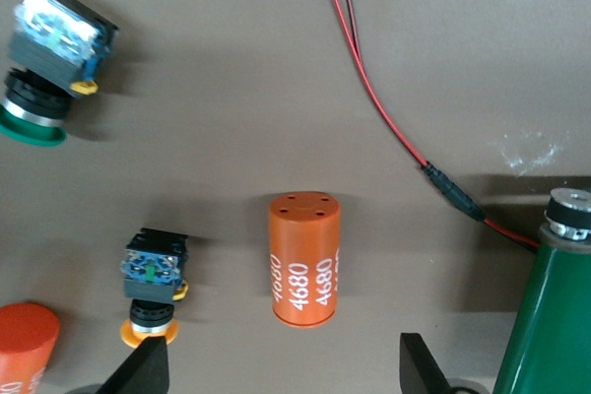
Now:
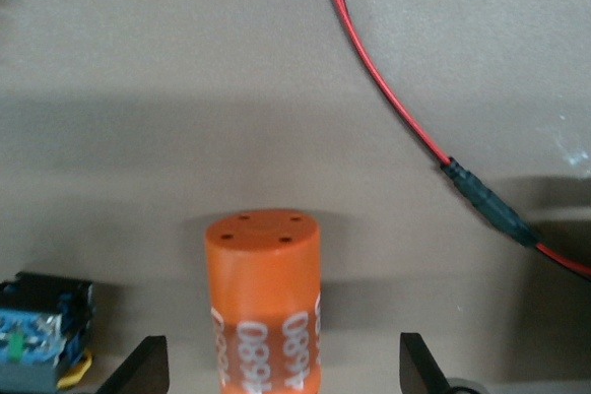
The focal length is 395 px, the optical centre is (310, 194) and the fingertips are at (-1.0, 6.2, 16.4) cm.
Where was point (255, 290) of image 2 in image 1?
[300, 244]
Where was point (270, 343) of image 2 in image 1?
[309, 276]
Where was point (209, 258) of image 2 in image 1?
[271, 223]
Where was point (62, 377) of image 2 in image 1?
[174, 294]
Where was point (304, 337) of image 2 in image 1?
[328, 273]
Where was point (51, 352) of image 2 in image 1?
[171, 278]
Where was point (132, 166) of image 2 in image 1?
[218, 162]
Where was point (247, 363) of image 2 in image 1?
[294, 287]
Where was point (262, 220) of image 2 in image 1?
[304, 200]
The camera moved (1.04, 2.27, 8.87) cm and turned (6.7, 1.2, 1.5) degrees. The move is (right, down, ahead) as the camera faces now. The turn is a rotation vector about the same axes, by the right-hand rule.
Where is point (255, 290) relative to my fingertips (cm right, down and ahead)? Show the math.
Match in image 1: (300, 244)
Lens distortion: small
With the camera's turn undone = (300, 244) rotated by (-6.7, -1.2, -1.5) degrees = (293, 292)
Parallax in x = 293 - 255 = 38 px
Pixels from centre = 293 - 310 = -17 px
Depth = (focal length × move right - pixels from centre × move ahead) / parallax = (395 × 1.04 - (-17) × 8.87) / 38 = (410.8 - (-150.79)) / 38 = 561.59 / 38 = 14.8 cm
Right of the camera = (x - centre x) × depth / focal length = (255 - 310) × 14.8 / 395 = -2.1 cm
Down from the camera = (y - centre y) × depth / focal length = (290 - 194) × 14.8 / 395 = 3.6 cm
Offset = (right, down, depth) - fingertips = (-2.1, 3.6, 14.8) - (-1.0, 6.2, 16.4) = (-1.1, -2.6, -1.6) cm
Between the fingers? no
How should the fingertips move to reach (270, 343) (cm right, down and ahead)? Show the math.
Match in image 1: (309, 276)
Lens distortion: small
With the camera's turn undone = (309, 276) rotated by (-6.7, -1.2, -1.5) degrees = (303, 326)
Parallax in x = 303 - 270 = 33 px
Pixels from centre = 303 - 310 = -7 px
Depth = (focal length × move right - pixels from centre × move ahead) / parallax = (395 × 1.04 - (-7) × 8.87) / 33 = (410.8 - (-62.09)) / 33 = 472.89 / 33 = 14.3 cm
Right of the camera = (x - centre x) × depth / focal length = (270 - 310) × 14.3 / 395 = -1.4 cm
Down from the camera = (y - centre y) × depth / focal length = (343 - 194) × 14.3 / 395 = 5.4 cm
Offset = (right, down, depth) - fingertips = (-1.4, 5.4, 14.3) - (-1.0, 6.2, 16.4) = (-0.4, -0.8, -2.1) cm
Between the fingers? yes
